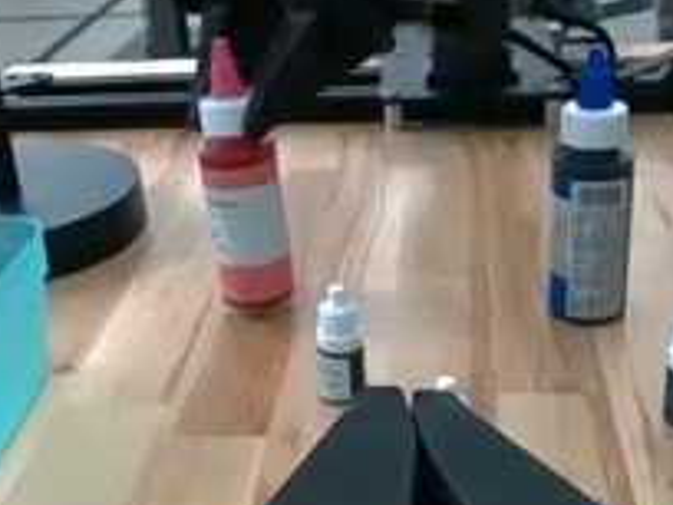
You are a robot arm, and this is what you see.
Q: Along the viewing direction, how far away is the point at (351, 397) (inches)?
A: 16.9
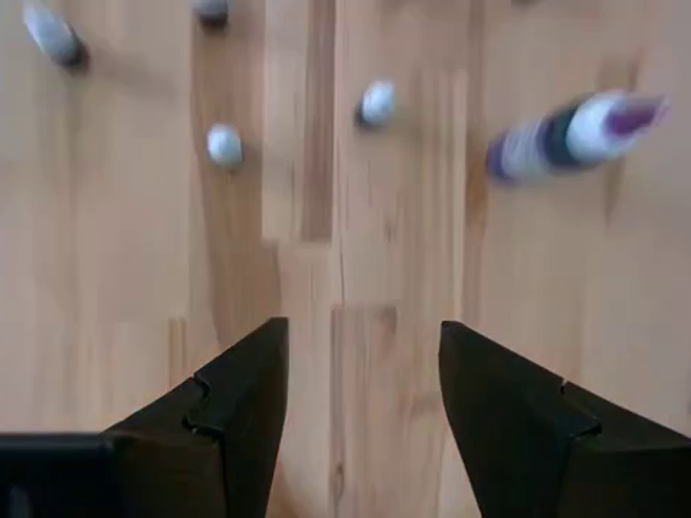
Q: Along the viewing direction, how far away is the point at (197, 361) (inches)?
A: 11.3
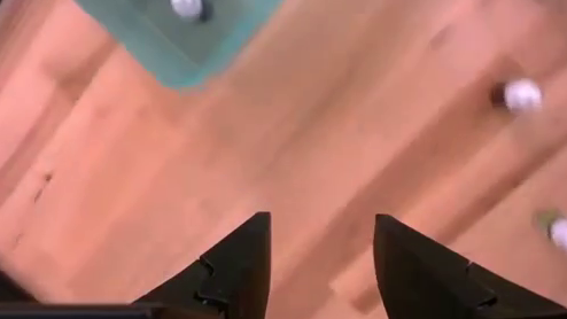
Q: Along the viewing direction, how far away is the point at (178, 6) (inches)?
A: 9.9
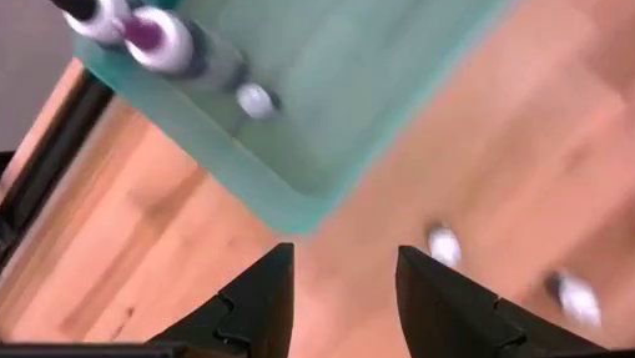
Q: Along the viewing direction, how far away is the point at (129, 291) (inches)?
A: 13.0
